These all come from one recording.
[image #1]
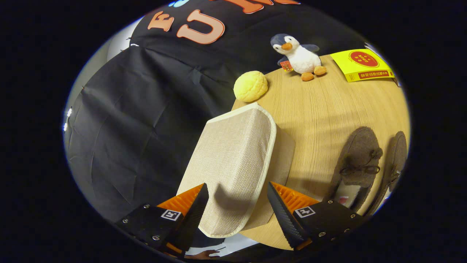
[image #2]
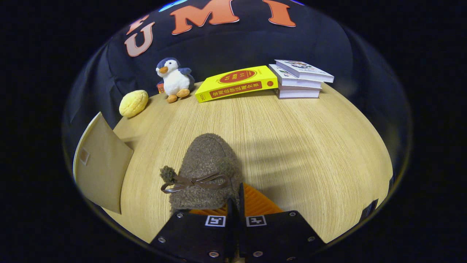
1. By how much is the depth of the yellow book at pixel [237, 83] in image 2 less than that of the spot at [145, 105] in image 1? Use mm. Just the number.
280
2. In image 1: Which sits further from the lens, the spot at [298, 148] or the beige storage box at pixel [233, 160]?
spot at [298, 148]
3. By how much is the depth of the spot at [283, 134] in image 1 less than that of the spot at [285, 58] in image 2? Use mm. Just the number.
211
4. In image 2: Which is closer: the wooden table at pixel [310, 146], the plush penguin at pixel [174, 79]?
wooden table
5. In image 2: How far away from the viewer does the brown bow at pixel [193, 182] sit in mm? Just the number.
117
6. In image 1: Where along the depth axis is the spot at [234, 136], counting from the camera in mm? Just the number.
189
